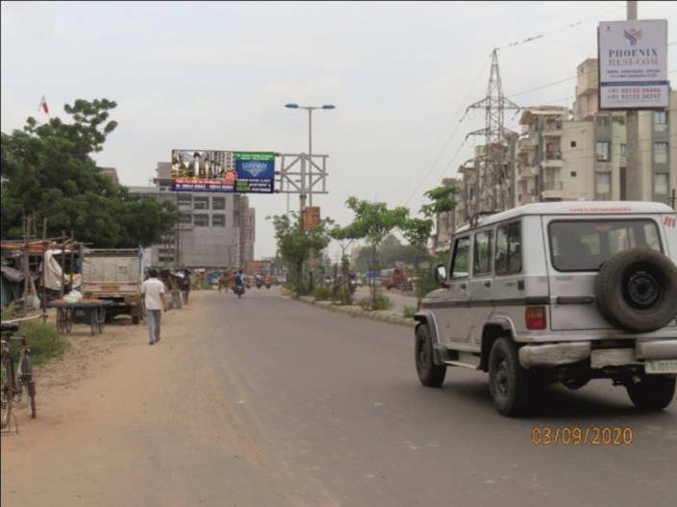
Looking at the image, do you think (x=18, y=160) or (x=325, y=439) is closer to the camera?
(x=325, y=439)

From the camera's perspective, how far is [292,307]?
37344 mm

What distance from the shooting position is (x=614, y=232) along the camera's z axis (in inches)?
314

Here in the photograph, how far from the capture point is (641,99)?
19484 millimetres

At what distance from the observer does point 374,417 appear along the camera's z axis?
27.5ft

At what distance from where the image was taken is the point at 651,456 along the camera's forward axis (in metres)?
6.29

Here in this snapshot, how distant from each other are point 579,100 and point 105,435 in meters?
76.5

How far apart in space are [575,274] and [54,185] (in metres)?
35.0

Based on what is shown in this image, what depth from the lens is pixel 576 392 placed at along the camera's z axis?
980 centimetres

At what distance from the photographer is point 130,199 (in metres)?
44.4

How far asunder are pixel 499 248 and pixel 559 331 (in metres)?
1.30

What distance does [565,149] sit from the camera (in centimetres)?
7406

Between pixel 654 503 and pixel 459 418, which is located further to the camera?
pixel 459 418

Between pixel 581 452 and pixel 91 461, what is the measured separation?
4.20m

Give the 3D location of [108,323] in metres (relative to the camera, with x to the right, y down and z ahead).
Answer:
(-7.66, 2.34, 25.00)

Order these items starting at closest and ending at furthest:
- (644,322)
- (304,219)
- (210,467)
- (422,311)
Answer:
(210,467) → (644,322) → (422,311) → (304,219)

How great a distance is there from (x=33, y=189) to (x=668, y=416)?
3448 cm

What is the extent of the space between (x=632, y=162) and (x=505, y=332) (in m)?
11.8

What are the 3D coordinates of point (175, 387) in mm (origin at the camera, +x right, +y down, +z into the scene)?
(-2371, 1945, 10930)

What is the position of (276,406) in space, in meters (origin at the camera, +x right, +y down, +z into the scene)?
(-0.75, 1.85, 9.11)

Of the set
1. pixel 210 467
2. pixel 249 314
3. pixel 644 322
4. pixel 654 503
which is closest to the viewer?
pixel 654 503

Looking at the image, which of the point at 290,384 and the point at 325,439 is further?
the point at 290,384

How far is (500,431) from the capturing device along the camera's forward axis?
741 cm
